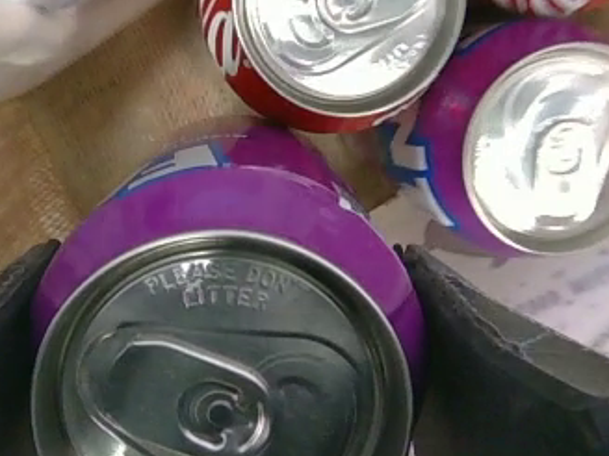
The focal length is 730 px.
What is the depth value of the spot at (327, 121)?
17.5 cm
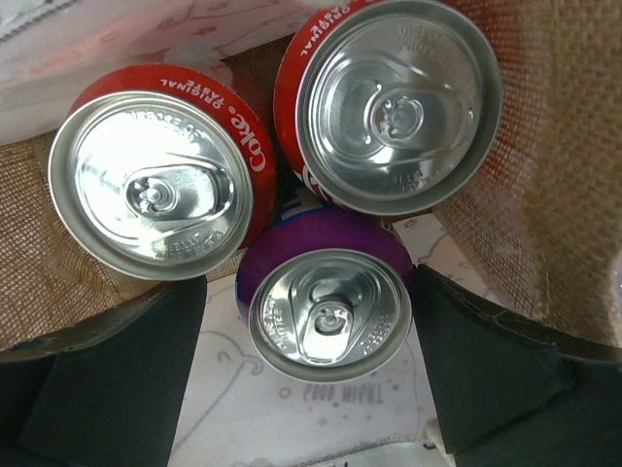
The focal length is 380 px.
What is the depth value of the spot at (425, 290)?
13.0 cm
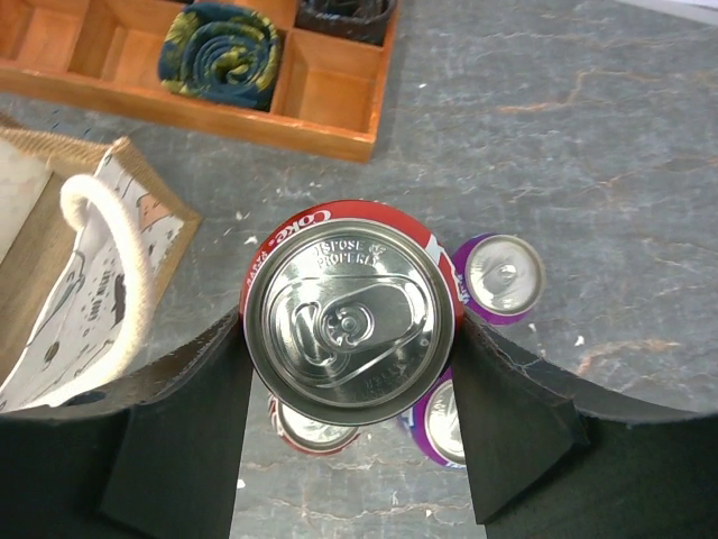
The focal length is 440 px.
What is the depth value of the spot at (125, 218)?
16.8 cm
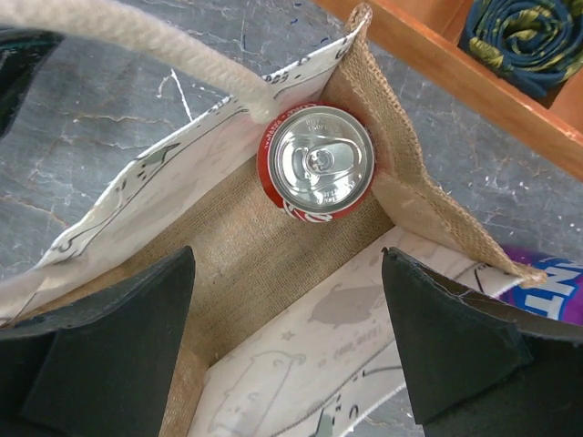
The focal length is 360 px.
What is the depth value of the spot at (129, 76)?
27.7 cm
